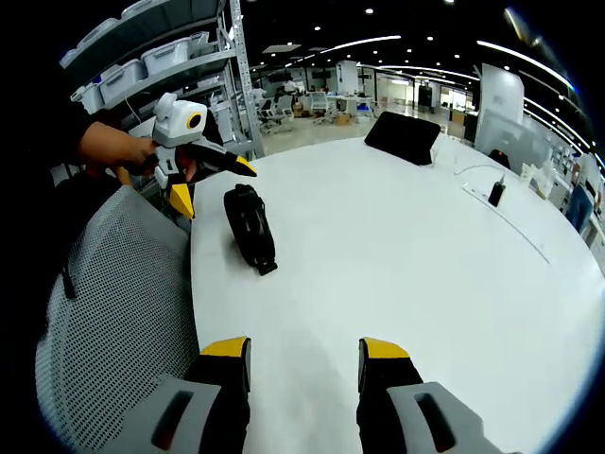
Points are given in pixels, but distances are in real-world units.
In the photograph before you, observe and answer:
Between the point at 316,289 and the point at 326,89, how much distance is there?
219.85 inches

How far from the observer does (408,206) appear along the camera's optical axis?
31.6 centimetres

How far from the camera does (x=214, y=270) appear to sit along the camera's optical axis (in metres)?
0.255

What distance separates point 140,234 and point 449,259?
446 mm

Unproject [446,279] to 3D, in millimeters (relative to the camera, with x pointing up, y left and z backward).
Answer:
(-50, -180, -203)

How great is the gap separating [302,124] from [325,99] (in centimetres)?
76.0

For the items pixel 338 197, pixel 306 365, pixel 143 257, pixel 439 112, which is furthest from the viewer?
pixel 439 112

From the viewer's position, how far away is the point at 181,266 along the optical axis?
28.2 centimetres

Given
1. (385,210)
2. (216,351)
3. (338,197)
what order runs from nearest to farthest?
(216,351) < (385,210) < (338,197)

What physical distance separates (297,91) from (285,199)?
4.696 meters

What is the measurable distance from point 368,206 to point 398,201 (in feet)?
0.204

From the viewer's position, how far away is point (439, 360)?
0.137 meters

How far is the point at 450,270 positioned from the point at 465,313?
0.064 m

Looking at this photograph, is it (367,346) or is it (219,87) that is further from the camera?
(219,87)

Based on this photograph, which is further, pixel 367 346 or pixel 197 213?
pixel 197 213

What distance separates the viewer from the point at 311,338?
7.07 inches

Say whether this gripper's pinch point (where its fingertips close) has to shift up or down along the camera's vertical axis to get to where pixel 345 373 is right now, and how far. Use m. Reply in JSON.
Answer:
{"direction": "down", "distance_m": 0.059}

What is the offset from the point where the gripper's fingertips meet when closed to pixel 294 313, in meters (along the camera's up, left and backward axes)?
(-0.016, 0.014, -0.076)

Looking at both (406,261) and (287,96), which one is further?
(287,96)

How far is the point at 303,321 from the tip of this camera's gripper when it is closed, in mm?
72

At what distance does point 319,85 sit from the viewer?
4308 mm

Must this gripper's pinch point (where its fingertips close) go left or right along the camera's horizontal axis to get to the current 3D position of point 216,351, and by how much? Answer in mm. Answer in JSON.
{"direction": "left", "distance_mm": 48}

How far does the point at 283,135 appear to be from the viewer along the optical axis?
3.076 metres

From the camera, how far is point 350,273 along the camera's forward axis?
23.1 cm

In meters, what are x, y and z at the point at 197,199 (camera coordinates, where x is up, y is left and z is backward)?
(0.098, 0.259, -0.428)

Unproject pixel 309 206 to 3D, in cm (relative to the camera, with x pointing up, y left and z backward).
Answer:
(5.6, -0.9, -33.9)

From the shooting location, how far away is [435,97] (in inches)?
140.39
